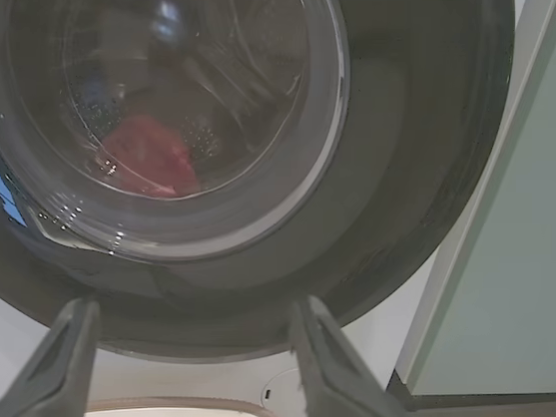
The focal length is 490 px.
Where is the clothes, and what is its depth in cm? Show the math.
Location: (148, 156)
Edge pixels: (133, 116), (167, 197)
Size in the image = sqrt((167 - 133)**2 + (197 - 116)**2) = 88 px
Actual size ~ 8.5 cm
Depth = focal length * actual size / size in the image = 490 * 8.5 / 88 = 47.3 cm
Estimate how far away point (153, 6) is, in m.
0.40
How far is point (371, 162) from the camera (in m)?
0.40
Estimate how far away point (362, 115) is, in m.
0.39
